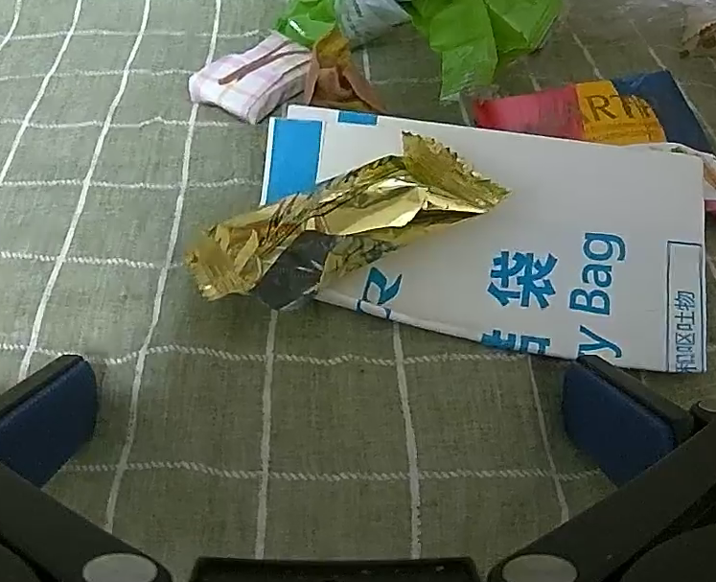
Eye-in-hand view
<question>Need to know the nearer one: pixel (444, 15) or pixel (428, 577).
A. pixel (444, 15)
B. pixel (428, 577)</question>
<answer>B</answer>
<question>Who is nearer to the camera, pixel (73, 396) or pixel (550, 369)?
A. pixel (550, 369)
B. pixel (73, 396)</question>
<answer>B</answer>
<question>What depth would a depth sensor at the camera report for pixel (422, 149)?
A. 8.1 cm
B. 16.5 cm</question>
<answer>B</answer>
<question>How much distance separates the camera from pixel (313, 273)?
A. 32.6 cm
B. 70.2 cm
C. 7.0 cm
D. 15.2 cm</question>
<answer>D</answer>
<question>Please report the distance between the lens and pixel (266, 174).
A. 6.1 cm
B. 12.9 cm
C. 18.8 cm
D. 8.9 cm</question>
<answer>C</answer>
